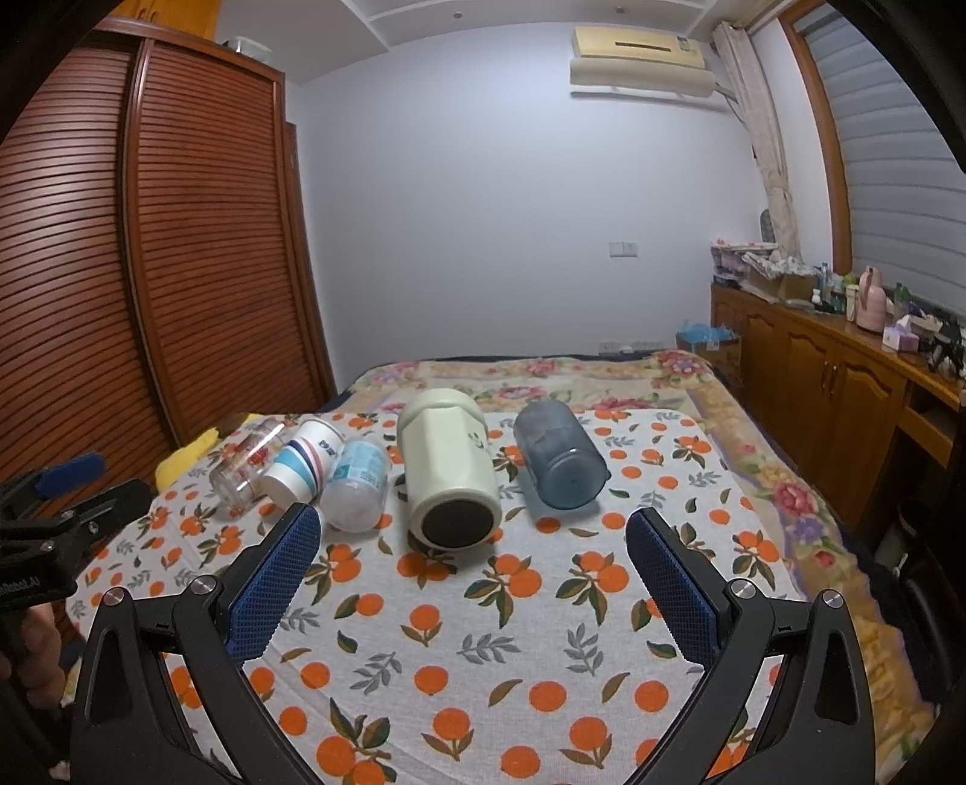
Compute the depth of the floral blanket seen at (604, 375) in camera coordinates. In inches, please.
Answer: 51.2 in or so.
Range to the cream mug? In inches, please.
Answer: Depth: 10.5 in.
Find the true width of the blue-grey tumbler. In inches, please.
Answer: Roughly 2.4 in.
Guess how far the blue-grey tumbler is from the lens. In inches, please.
Answer: 11.7 in, roughly.
